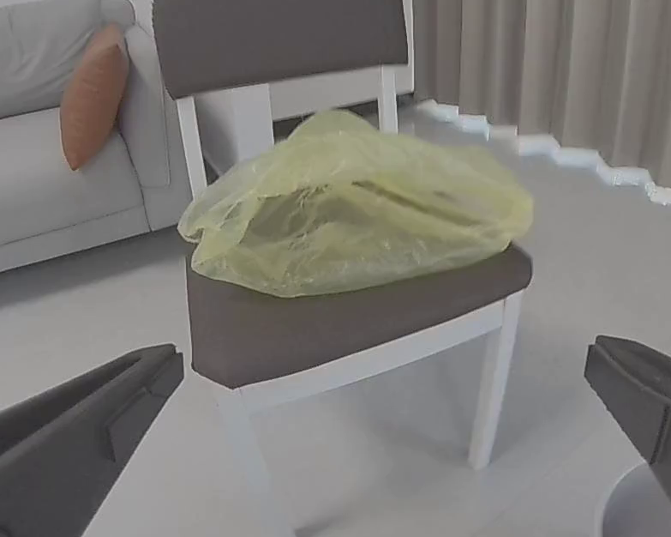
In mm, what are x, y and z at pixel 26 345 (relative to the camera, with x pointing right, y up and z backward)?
(-767, -234, -1027)

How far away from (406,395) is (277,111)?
150.5 centimetres

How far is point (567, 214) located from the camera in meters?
1.371

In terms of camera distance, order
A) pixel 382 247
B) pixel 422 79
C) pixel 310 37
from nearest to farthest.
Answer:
pixel 382 247, pixel 310 37, pixel 422 79

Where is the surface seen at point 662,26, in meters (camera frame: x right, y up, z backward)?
(1.116, 0.743, -1.102)

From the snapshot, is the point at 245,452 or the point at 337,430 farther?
the point at 337,430

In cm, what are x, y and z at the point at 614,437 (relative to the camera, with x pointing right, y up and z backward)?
(49.6, -34.2, -74.2)

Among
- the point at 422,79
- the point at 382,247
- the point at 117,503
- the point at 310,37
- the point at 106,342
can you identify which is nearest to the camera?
the point at 382,247

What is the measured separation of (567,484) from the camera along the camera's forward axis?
69.5 cm

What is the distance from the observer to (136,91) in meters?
1.004

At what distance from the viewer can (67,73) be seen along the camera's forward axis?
1.215 meters

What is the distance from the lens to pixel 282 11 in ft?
1.881

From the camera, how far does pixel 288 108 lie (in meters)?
1.983

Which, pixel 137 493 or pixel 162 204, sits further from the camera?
pixel 162 204

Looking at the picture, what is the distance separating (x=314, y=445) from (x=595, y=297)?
75.6 cm

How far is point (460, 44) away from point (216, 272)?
196.3 centimetres

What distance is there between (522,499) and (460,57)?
1.913 metres

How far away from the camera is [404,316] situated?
450mm

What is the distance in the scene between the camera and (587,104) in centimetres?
149.3

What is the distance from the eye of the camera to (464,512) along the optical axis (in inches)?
27.19

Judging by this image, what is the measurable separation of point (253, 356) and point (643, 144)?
5.353 ft

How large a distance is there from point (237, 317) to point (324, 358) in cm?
9.4

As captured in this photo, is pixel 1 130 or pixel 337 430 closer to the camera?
pixel 337 430
